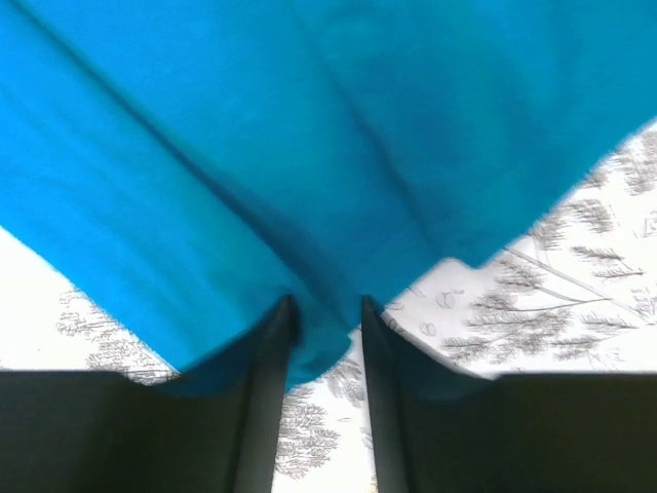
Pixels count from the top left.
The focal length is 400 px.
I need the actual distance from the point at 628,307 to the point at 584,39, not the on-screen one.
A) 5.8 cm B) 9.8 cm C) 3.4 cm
B
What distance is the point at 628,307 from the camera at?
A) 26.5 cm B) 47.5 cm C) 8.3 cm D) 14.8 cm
D
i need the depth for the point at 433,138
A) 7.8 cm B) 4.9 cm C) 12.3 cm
C
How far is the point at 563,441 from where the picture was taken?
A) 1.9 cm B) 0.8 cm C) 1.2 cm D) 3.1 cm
D
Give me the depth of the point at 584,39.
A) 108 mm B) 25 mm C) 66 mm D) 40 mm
A
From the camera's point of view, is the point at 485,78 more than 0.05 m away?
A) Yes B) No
A
